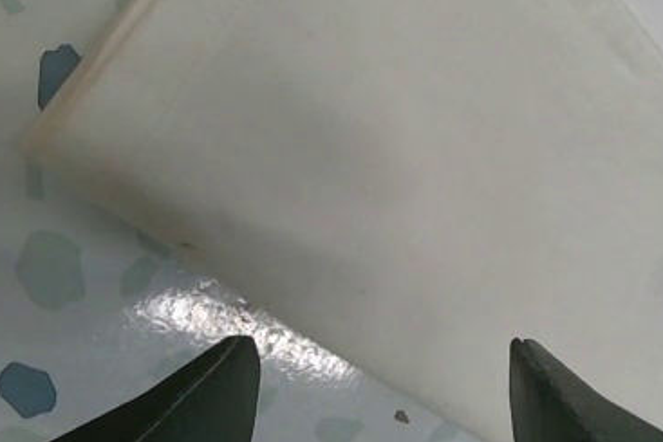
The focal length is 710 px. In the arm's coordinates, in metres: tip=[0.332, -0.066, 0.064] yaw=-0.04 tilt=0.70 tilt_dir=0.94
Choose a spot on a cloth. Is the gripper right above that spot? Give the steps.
Cloth: pixel (378, 94)
Where the gripper would land: (303, 273)
Error right in the image ≈ 0.022 m
Error up in the image ≈ 0.048 m
Image right, in the arm's axes = (cos(yaw), sin(yaw)) = (cos(-0.04), sin(-0.04)) = (0.999, -0.040)
Image up, in the arm's axes = (-sin(yaw), cos(yaw)) = (0.040, 0.999)
Move = error right × image right + error up × image up = 0.022 × (0.999, -0.040) + 0.048 × (0.040, 0.999) = (0.024, 0.047) m
New position = tip + move = (0.332, -0.066) + (0.024, 0.047) = (0.356, -0.019) m
Distance to move = √(0.024² + 0.047²) = 0.053 m
Lined up (within 0.02 m)? 0.053 ≥ 0.02, so no
